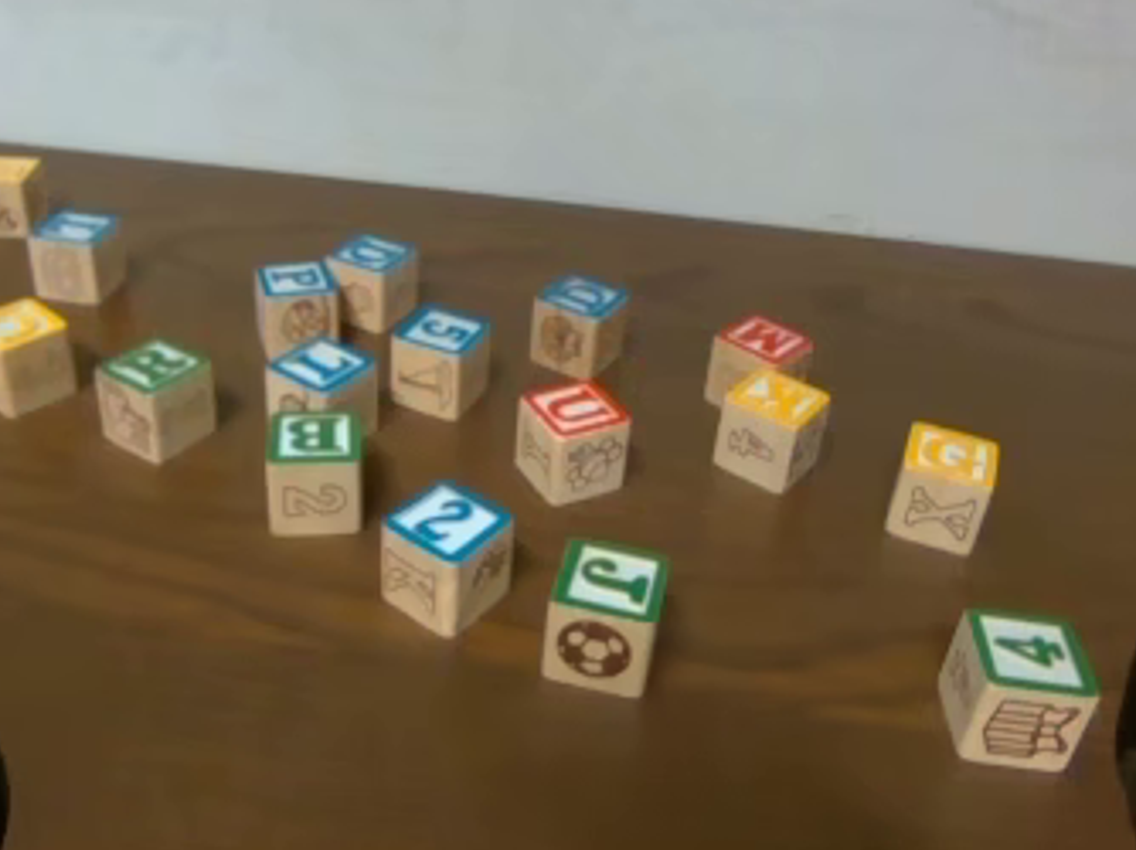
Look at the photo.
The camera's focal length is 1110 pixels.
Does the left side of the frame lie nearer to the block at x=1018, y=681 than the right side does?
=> No
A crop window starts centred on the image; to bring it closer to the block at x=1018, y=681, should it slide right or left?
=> Right
